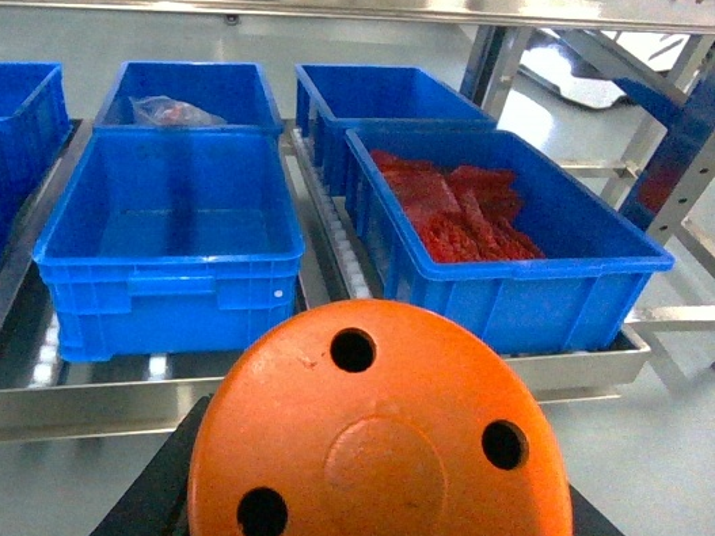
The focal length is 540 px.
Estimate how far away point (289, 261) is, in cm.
66.1
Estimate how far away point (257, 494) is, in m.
0.066
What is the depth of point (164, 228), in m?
1.019
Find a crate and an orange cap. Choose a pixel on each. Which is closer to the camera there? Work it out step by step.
Crate: at (498, 232), depth ≈ 94.1 cm
Orange cap: at (379, 448), depth ≈ 6.5 cm
Compare the depths: 6.5 < 94.1
Closer to the camera: orange cap
